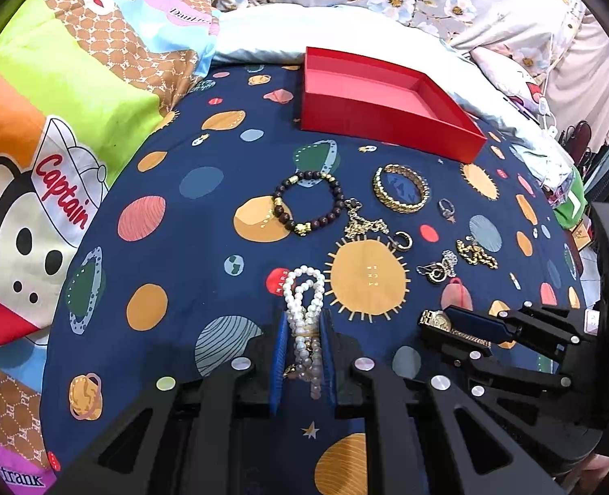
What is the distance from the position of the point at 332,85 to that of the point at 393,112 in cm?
16.9

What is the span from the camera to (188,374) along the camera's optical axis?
12.7 cm

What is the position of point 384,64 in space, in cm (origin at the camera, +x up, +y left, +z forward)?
(34.7, -15.3, 36.0)

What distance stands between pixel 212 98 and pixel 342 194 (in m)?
0.25

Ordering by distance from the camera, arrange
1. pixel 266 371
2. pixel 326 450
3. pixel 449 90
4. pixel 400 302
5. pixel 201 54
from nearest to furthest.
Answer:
pixel 266 371 → pixel 326 450 → pixel 400 302 → pixel 201 54 → pixel 449 90

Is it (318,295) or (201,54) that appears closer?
(318,295)

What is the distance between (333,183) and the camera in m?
0.22

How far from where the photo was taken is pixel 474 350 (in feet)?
0.38

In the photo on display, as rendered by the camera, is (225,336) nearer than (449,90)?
Yes

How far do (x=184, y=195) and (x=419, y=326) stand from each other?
0.22 m

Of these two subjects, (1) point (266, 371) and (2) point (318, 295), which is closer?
(1) point (266, 371)

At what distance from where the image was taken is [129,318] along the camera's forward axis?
0.14 meters

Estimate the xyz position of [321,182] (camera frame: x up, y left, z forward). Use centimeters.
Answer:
(5.9, -1.6, 22.1)

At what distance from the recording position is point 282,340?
9.3 centimetres

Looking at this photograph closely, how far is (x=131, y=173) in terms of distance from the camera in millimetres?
205

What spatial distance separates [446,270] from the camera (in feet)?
0.62

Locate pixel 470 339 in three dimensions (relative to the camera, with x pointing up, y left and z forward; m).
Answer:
(-0.057, -0.103, 0.122)

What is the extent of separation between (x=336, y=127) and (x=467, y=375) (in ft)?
0.85

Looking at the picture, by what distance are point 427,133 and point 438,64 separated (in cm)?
58.5

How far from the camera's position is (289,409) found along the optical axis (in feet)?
0.41

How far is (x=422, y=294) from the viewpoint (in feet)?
0.58

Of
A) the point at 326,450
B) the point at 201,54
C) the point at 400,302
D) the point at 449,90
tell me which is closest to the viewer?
the point at 326,450

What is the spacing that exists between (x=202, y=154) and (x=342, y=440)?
10.61 inches
